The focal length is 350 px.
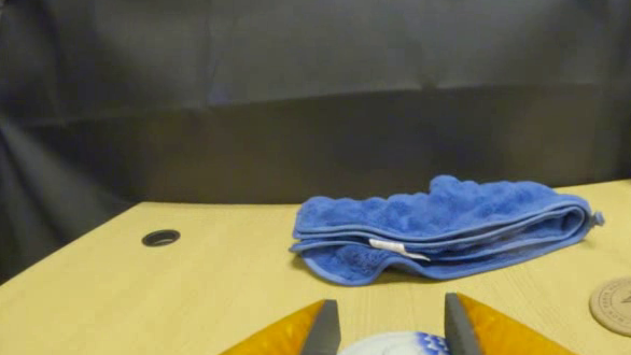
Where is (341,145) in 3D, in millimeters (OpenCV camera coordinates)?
(38, -52, 499)

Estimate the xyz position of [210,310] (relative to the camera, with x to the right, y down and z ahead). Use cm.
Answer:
(-10.3, 14.0, 29.2)

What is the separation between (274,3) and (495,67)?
345 mm

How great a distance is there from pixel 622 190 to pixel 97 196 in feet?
3.193

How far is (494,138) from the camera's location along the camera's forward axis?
17.99 inches

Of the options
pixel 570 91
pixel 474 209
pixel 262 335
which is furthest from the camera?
pixel 570 91

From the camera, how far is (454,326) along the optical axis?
0.364 feet

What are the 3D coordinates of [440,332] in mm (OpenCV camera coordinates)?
(89, 139, 229)

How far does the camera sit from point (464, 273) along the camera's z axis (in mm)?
300

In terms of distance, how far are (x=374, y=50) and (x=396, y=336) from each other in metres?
0.429

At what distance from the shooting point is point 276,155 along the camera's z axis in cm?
52.3

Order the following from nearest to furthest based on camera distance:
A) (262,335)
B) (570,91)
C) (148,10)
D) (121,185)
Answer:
(262,335) < (570,91) < (148,10) < (121,185)

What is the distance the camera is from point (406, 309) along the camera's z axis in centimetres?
26.9

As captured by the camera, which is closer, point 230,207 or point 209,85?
point 209,85

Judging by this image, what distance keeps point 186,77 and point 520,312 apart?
1.789 ft

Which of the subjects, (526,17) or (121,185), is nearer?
(526,17)

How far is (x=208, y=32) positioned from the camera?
0.471 m

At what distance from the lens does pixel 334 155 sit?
50.7 centimetres

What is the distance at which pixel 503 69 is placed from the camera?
0.420 metres

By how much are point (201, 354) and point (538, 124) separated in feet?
1.765

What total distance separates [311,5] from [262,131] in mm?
223

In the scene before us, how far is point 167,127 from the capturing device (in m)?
0.531

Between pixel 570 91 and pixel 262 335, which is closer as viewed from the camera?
pixel 262 335
